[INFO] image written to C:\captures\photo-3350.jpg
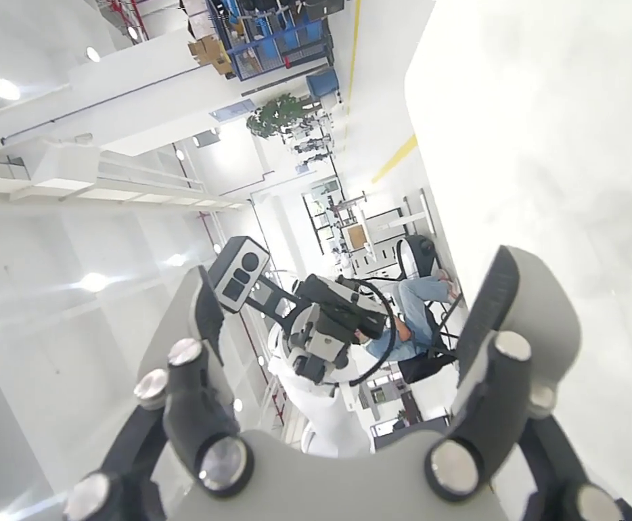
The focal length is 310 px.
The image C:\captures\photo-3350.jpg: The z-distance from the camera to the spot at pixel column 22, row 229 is 4.22 m.
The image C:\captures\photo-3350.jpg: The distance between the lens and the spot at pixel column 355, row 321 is 0.25 m.
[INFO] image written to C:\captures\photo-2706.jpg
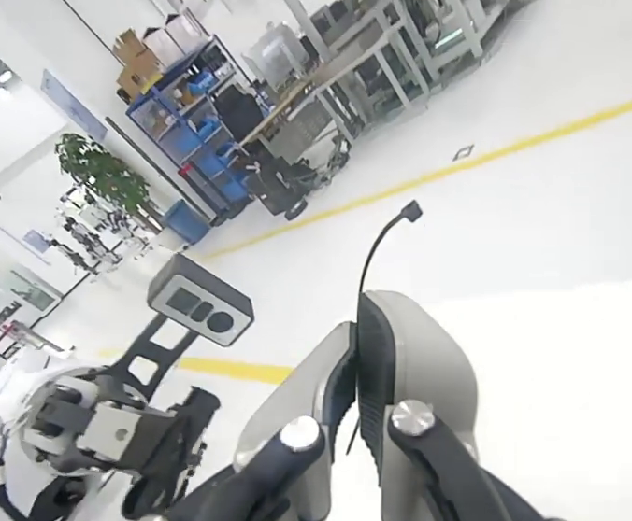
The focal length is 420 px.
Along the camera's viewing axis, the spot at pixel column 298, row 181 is 3.97 m out.
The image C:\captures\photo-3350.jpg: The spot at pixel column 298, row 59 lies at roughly 4.46 m from the camera.
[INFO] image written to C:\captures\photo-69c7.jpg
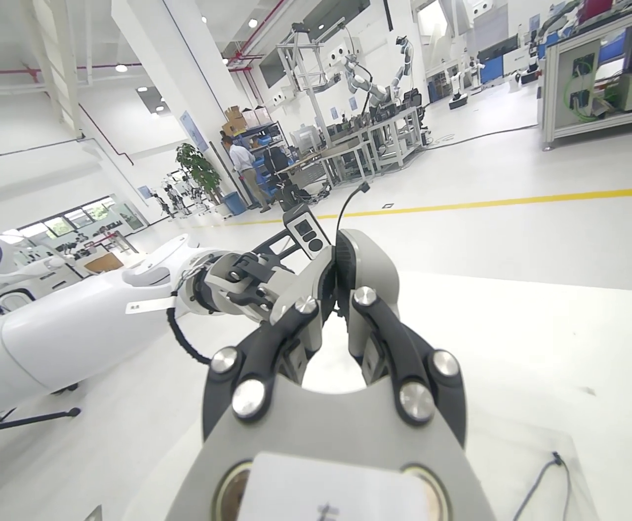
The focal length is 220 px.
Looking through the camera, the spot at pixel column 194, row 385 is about 1.45 m away.
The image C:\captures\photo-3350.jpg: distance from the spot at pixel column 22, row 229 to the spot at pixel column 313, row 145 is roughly 4.76 m
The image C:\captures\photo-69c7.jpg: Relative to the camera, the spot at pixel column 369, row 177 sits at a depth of 3.89 m.
